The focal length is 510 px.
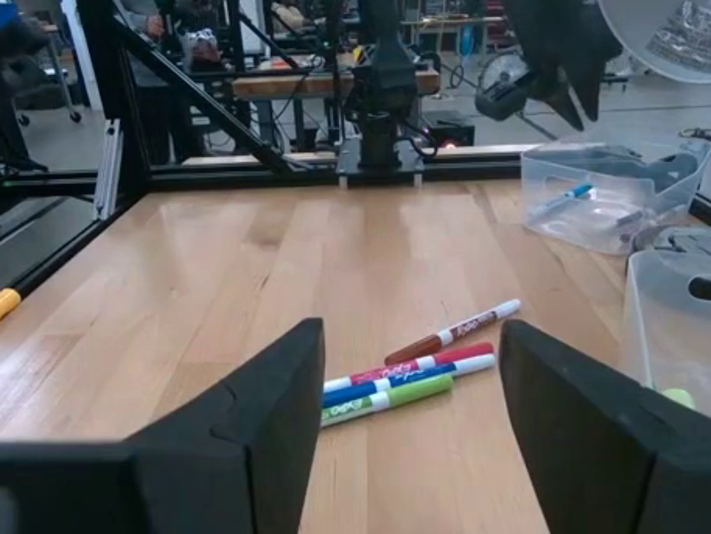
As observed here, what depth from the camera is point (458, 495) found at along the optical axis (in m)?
0.268

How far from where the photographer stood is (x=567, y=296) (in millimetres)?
442

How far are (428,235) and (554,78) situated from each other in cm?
20.6

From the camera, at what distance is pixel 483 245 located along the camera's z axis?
0.550 meters

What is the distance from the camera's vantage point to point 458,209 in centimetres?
65.1

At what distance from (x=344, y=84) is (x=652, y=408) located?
2.545ft

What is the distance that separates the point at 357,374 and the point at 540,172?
0.351m

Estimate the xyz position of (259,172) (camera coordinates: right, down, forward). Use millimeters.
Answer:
(-151, -149, 796)

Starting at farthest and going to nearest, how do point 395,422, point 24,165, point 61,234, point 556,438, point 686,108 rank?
point 686,108
point 24,165
point 61,234
point 395,422
point 556,438

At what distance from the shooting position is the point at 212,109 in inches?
28.89

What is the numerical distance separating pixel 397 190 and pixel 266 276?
0.944 ft

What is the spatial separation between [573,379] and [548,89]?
19.25 inches

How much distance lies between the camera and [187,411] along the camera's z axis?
0.067m

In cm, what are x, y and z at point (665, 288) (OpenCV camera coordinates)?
(26.0, 1.8, 41.7)

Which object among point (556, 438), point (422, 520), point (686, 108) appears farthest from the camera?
point (686, 108)

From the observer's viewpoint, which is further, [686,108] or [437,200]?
[686,108]

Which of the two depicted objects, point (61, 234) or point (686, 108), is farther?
point (686, 108)

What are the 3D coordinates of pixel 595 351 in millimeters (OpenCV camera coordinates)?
(179, 63, 372)

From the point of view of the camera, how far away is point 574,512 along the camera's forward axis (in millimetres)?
75

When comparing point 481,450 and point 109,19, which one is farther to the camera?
point 109,19

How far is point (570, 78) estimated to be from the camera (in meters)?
0.470

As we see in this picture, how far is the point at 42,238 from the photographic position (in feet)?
2.075
